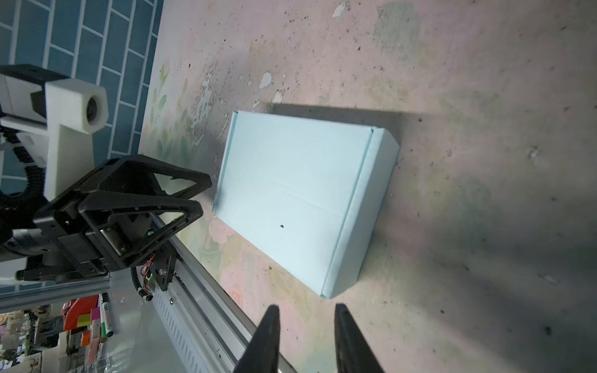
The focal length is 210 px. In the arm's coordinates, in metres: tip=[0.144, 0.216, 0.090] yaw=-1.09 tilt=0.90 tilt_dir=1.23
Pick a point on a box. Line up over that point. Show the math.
Box: pixel (300, 194)
Where the gripper would land: (371, 280)
Offset right in the image: about -0.031 m
Offset up in the image: about 0.058 m
Image right, in the arm's axes = (cos(yaw), sin(yaw)) = (cos(-1.09), sin(-1.09)) = (0.462, -0.887)
Image up, in the arm's axes = (-sin(yaw), cos(yaw)) = (0.887, 0.462)
Move = offset right * image right + offset up * image up = -0.031 * (0.462, -0.887) + 0.058 * (0.887, 0.462) = (0.037, 0.054) m
New position = tip + move = (0.144, 0.216) + (0.037, 0.054) = (0.181, 0.270) m
Distance to move = sqrt(0.037^2 + 0.054^2) = 0.065 m
Lined up before moving (within 0.02 m)? 0.065 >= 0.02, so no
